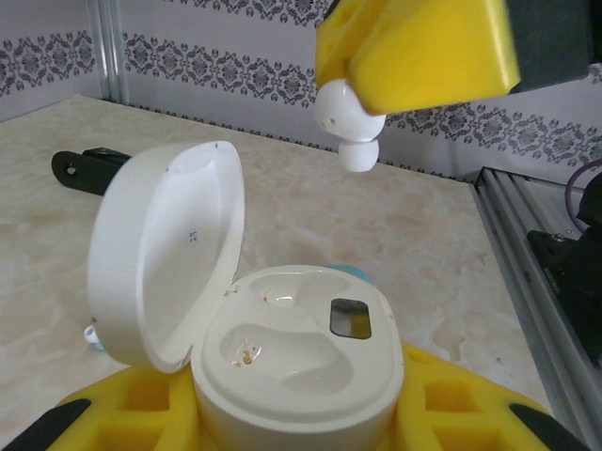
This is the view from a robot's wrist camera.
**Question:** Which is nearer to the camera, would you say: the spot at pixel (x=443, y=256) or the white earbud at (x=346, y=127)?
**Answer:** the white earbud at (x=346, y=127)

**Question:** What distance separates the white earbud at (x=346, y=127) from the open case at (x=299, y=352) (cm)?
**Answer:** 6.0 cm

**Question:** Is it the spot at pixel (x=480, y=70) or the spot at pixel (x=499, y=167) that's farther from the camera?
**Answer:** the spot at pixel (x=499, y=167)

**Question:** Compute the depth of the spot at pixel (x=204, y=40) in camera coordinates. Give it in cm.
**Answer:** 65.9 cm

**Question:** How far does the camera sit from the open case at (x=299, y=352) (cm)?
**Answer:** 6.9 cm

**Question:** How far is the spot at pixel (x=199, y=227) from me, looking through this camera (cm)?
**Answer:** 8.2 cm

